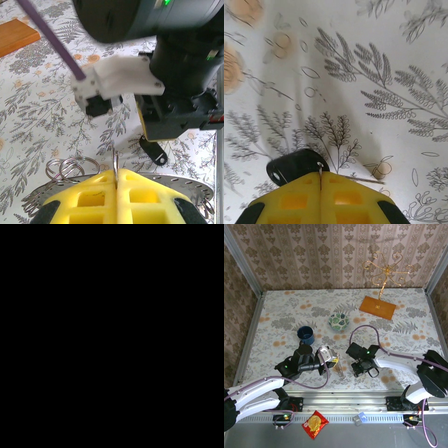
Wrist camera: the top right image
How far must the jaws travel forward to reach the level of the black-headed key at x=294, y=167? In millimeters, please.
Around 17 millimeters to go.
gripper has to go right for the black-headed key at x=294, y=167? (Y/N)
N
